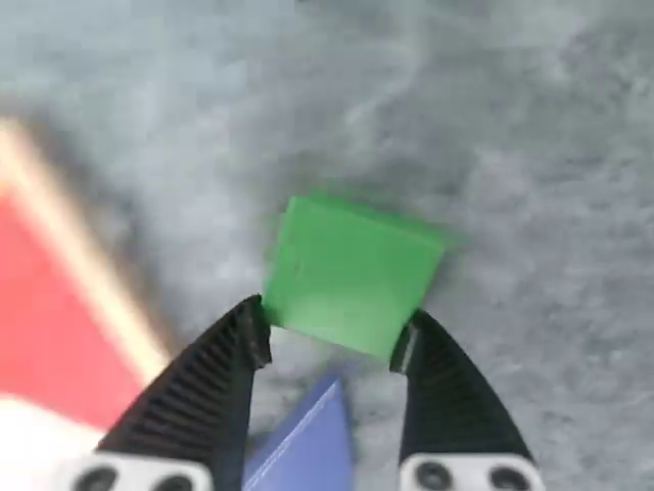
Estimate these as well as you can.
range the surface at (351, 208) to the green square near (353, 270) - 15mm
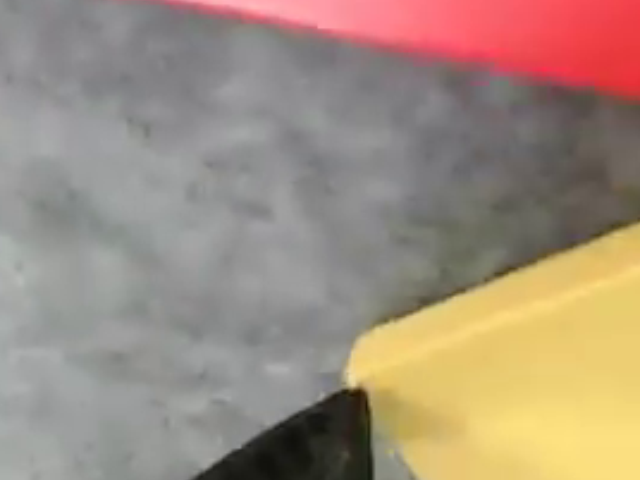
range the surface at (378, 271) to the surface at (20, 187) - 42mm
